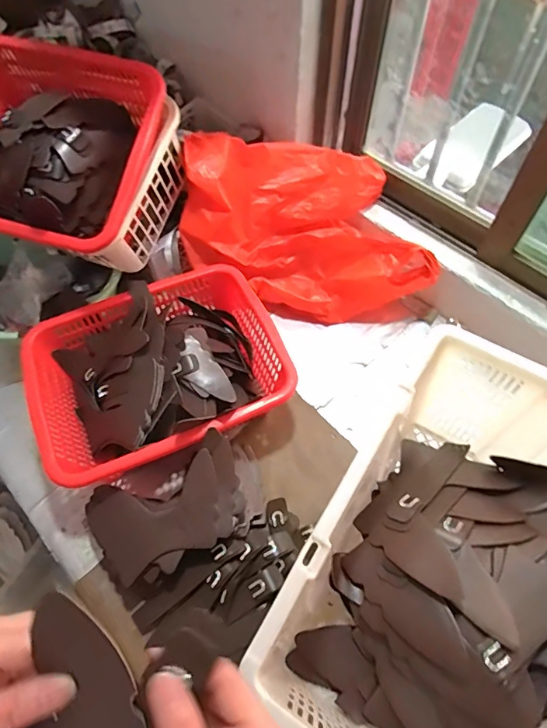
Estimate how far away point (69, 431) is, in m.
0.698
